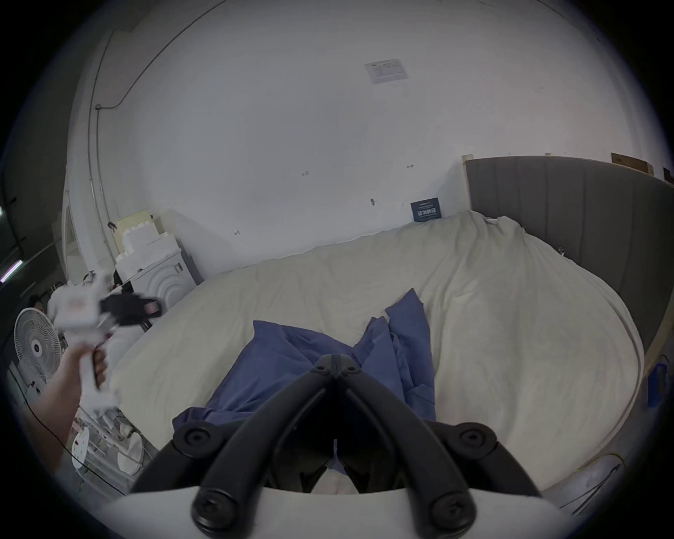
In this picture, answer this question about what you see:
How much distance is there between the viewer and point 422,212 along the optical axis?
1111 millimetres

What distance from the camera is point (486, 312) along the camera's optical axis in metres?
0.34

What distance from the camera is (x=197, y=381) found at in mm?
406

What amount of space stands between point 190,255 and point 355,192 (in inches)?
60.85

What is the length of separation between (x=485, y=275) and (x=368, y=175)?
88.2 centimetres

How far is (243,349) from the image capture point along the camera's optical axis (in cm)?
46.5

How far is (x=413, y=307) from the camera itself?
42.4 cm

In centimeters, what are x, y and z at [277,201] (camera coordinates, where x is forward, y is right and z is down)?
(121.5, -39.0, -44.8)

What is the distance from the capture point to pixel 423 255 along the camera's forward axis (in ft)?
2.19

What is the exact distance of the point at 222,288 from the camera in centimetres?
106.1

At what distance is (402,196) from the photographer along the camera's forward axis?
109.5cm

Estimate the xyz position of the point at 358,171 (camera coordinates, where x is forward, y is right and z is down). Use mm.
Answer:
(1071, 125, -578)

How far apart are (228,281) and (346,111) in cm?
126.3

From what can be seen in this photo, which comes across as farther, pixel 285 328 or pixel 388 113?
pixel 388 113

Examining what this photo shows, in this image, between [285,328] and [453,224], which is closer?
[285,328]

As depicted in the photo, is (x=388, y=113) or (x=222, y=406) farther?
(x=388, y=113)

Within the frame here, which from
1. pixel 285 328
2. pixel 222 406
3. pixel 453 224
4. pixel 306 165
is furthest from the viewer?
pixel 306 165

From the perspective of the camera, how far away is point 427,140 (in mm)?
922

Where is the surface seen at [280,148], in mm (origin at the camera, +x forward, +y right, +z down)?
(1065, -353, -757)

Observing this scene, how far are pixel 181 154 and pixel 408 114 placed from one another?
1.71 m

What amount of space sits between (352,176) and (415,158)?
1.285 ft

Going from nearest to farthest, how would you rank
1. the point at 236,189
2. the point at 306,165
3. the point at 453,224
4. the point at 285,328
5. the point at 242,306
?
1. the point at 285,328
2. the point at 242,306
3. the point at 453,224
4. the point at 306,165
5. the point at 236,189

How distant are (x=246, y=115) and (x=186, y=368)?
4.735 feet
